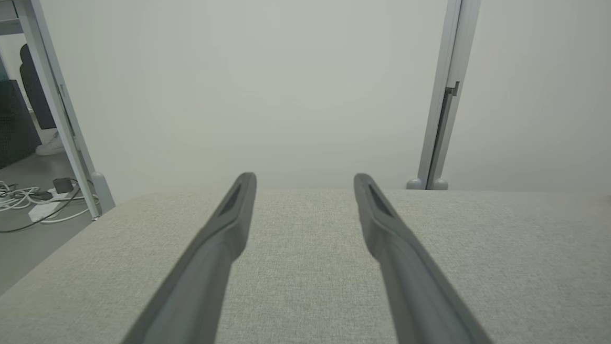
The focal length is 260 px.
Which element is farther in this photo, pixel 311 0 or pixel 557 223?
pixel 311 0

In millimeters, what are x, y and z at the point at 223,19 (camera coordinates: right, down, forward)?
(-193, -362, 594)

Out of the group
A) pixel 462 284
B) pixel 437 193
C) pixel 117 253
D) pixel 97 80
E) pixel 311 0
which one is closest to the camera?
pixel 462 284

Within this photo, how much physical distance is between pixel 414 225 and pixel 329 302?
0.163m

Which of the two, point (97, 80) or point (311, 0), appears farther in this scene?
point (97, 80)

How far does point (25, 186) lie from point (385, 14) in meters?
1.744

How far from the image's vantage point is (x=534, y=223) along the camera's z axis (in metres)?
0.329

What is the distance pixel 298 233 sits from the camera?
334 mm

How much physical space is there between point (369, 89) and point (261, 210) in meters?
0.424

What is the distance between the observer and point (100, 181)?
2.808ft

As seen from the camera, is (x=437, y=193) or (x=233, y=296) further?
(x=437, y=193)

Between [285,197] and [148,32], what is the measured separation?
56.3 cm

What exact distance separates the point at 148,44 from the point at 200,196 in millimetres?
456

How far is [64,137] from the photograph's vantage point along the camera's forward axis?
0.894 meters

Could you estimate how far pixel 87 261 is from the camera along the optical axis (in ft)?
1.034

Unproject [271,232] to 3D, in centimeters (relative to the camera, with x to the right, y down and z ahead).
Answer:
(-4.3, 7.8, 34.1)

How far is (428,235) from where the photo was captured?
0.315m

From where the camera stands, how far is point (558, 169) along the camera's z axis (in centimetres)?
66.9

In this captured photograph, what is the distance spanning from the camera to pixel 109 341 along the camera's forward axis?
0.219m

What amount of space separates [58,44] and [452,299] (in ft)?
3.244

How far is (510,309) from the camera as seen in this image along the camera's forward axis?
0.727 ft

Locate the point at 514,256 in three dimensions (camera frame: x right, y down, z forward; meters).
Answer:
(0.232, 0.094, 0.276)

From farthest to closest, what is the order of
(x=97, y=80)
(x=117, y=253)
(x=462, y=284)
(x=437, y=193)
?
(x=97, y=80)
(x=437, y=193)
(x=117, y=253)
(x=462, y=284)
